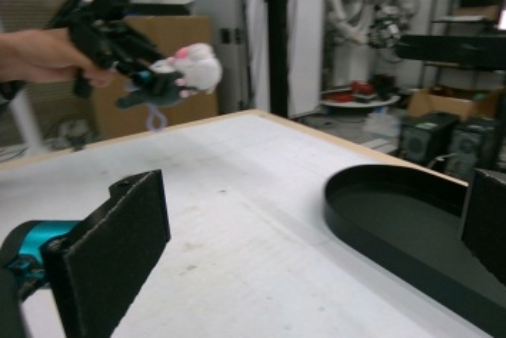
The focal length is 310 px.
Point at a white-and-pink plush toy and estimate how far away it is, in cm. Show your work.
Location: (195, 62)
Opposite edges: (183, 74), (218, 61)
Span in pixels = sqrt((218 - 183)^2 + (74 - 61)^2) = 37 px
Actual span: about 4.5 cm
Distance from the camera = focal length * actual span / span in pixels = 310 * 4.5 / 37 = 37.7 cm
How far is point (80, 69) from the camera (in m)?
0.388
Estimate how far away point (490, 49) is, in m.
0.277
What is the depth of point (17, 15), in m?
1.949
